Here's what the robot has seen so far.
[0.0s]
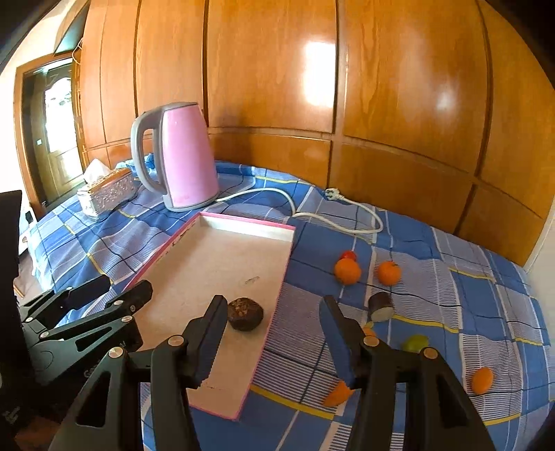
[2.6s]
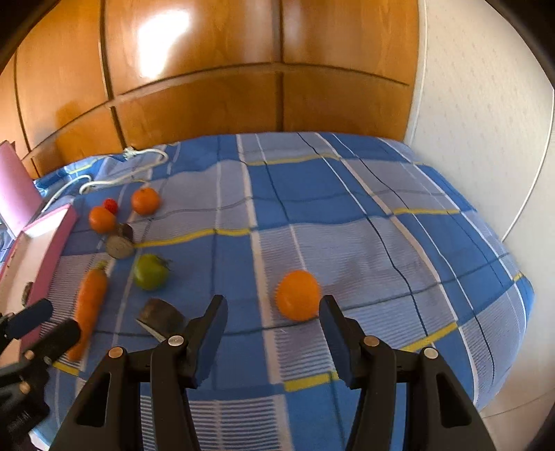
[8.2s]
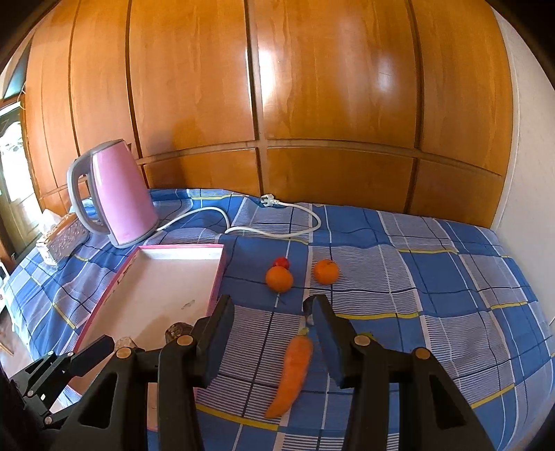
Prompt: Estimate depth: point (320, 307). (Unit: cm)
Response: 10.1cm

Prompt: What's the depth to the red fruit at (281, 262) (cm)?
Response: 31.6cm

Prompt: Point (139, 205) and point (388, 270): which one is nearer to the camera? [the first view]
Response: Point (388, 270)

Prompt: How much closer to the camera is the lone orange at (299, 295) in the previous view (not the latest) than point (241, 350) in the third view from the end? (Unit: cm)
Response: 6.5cm

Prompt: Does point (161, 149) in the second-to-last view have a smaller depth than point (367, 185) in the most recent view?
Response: Yes

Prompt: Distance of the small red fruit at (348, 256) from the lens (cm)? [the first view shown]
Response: 30.5cm

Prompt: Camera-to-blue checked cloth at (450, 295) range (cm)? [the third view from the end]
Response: 25.1cm

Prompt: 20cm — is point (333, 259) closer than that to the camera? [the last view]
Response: No

